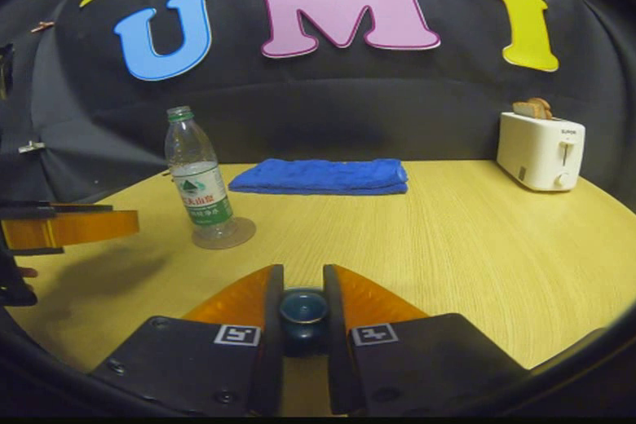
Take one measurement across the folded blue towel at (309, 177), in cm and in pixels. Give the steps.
Actual size ≈ 37.2 cm
Edges: (235, 177), (407, 177)
Apparent size = 407 - 235 = 172 px
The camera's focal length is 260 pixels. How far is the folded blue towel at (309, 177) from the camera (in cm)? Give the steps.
Depth = focal length × actual size / apparent size = 260 × 37.2 / 172 = 56.2 cm
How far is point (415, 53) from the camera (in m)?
0.480
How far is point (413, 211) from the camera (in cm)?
39.6
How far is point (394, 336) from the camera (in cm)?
6.5
